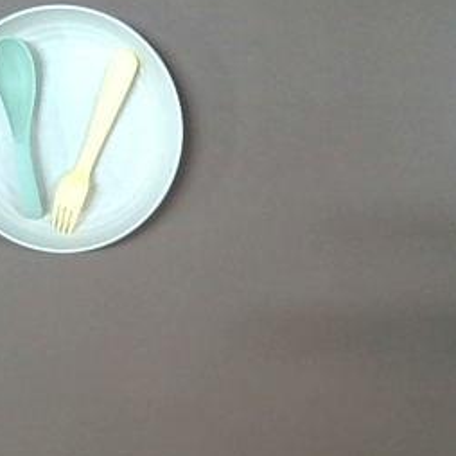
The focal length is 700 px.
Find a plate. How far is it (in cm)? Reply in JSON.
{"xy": [72, 42], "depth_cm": 57.5}
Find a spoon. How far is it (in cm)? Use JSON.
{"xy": [13, 61], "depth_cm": 56.6}
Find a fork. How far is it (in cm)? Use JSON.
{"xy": [72, 191], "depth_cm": 58.3}
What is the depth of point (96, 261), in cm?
60.4
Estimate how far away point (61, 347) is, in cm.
61.6
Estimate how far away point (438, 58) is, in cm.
56.5
